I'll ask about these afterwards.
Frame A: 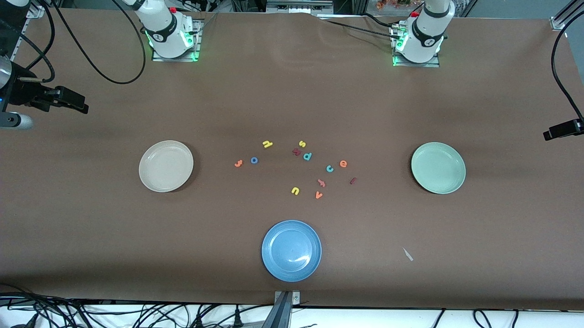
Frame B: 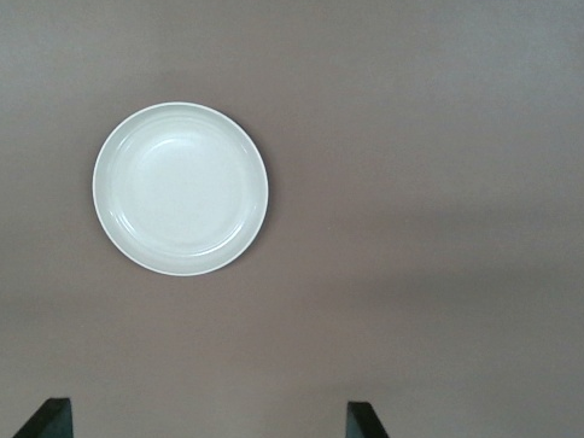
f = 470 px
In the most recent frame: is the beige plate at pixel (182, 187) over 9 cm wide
yes
